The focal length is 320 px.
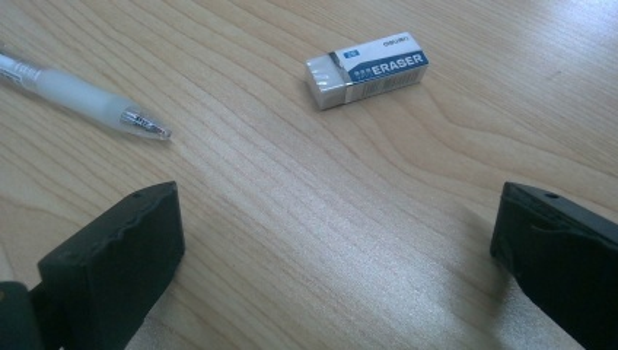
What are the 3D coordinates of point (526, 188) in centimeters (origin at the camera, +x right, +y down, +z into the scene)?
(5.3, 0.3, 7.6)

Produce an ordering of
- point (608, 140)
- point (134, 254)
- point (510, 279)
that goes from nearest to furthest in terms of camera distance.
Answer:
point (134, 254)
point (510, 279)
point (608, 140)

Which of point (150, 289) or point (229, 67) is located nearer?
point (150, 289)

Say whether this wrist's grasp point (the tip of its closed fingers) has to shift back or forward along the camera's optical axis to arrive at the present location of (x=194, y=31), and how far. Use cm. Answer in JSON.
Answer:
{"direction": "forward", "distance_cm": 2.7}

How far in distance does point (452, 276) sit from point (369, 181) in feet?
0.124

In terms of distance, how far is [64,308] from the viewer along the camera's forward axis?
5.2 centimetres

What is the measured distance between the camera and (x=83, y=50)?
0.443 ft

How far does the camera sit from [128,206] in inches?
2.73

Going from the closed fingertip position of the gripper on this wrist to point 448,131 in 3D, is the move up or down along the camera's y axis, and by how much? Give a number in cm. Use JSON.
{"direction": "up", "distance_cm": 2.2}

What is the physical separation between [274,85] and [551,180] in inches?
4.11

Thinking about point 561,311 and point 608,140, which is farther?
point 608,140

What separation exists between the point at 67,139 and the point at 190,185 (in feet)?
0.170

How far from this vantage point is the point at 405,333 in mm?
86

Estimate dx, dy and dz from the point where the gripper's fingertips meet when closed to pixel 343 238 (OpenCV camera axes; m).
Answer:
(0.002, 0.013, -0.014)

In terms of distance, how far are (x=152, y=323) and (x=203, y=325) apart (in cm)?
1.4

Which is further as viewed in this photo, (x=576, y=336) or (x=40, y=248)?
(x=40, y=248)

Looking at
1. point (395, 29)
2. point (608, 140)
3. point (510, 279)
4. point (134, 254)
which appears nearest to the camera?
point (134, 254)

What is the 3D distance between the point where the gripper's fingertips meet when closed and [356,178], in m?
0.010

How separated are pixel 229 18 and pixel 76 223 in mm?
104

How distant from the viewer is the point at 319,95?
0.372 feet

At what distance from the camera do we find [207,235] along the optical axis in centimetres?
9.9

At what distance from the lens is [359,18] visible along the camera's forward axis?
143 millimetres

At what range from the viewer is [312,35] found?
0.138 m

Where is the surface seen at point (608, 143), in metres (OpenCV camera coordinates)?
(0.108, -0.011, 0.113)

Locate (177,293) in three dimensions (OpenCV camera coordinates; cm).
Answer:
(-3.8, 3.4, 9.1)

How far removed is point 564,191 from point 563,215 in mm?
50

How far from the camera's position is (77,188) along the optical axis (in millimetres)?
106
